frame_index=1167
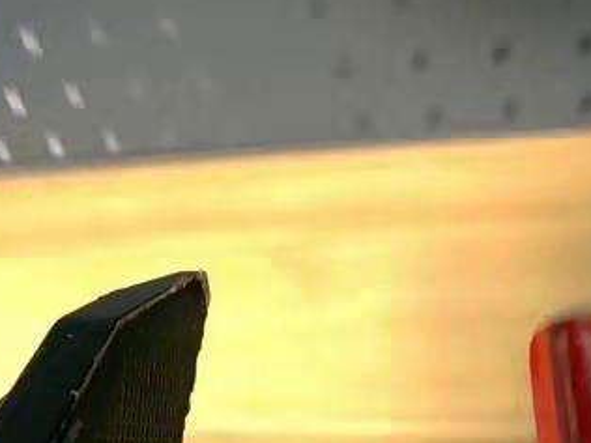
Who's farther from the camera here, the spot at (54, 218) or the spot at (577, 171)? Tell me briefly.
The spot at (54, 218).

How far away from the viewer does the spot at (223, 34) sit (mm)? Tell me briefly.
Maybe 250 mm.

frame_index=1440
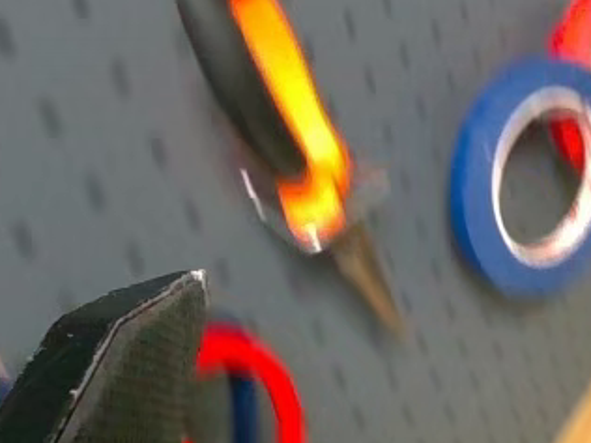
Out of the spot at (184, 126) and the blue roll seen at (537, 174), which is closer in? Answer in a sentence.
That would be the spot at (184, 126).

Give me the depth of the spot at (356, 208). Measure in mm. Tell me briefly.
Depth: 275 mm.

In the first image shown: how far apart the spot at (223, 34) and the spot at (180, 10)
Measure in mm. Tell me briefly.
About 15 mm apart.

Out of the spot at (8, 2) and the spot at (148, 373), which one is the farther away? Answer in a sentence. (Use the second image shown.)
The spot at (8, 2), it's more distant.

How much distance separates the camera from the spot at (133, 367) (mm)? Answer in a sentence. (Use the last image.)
I'd say 81 mm.

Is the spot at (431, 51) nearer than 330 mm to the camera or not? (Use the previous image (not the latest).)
yes

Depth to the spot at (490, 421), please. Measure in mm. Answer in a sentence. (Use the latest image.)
Its depth is about 383 mm.

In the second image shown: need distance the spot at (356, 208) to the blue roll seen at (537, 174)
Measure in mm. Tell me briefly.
About 136 mm.

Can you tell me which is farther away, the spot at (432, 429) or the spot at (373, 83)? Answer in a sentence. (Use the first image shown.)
It would be the spot at (373, 83).

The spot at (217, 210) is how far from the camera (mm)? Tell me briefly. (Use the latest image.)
243 mm.

